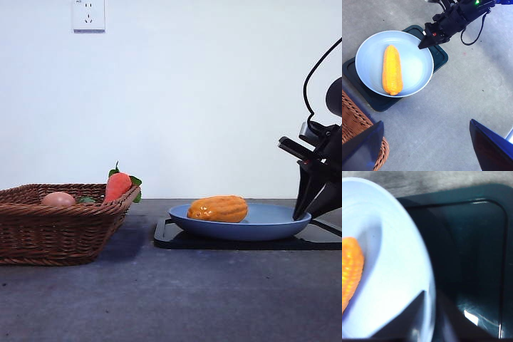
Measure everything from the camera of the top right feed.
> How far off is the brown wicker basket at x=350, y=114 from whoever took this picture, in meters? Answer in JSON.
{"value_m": 0.33}
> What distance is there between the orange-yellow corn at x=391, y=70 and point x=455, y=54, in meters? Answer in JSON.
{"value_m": 0.23}
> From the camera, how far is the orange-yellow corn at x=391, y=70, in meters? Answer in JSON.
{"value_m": 0.40}
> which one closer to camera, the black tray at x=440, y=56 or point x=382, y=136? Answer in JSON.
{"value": "point x=382, y=136"}
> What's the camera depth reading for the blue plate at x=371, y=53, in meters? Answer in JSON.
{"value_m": 0.44}
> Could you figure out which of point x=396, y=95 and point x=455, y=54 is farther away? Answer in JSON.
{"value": "point x=455, y=54"}
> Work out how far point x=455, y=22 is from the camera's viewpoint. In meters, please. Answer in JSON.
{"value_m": 0.39}
